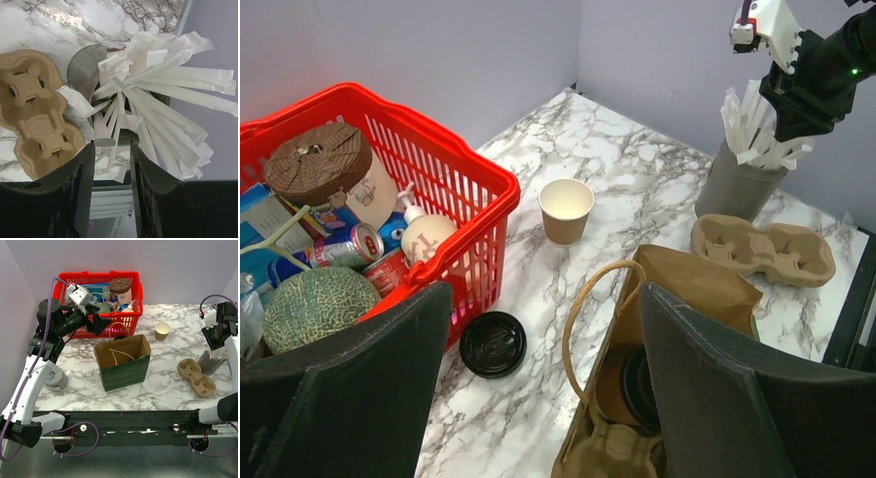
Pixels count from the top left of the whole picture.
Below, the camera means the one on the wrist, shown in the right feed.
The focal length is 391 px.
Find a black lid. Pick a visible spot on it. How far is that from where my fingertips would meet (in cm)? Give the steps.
Where the fingertips would meet: pixel (544, 293), depth ≈ 14.9 cm
Black lid: pixel (492, 344), depth ≈ 53.9 cm
Forward = object depth − fingertip depth = 53.9 − 14.9 = 39.0 cm
Right of the fingertips ≈ -8.8 cm
Down from the fingertips ≈ 12.0 cm
Distance = √(forward² + right² + down²) = √(39.0² + (-8.8)² + 12.0²) = 41.7 cm
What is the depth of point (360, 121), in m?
0.538
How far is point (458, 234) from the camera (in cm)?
37.1
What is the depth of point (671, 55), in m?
0.785
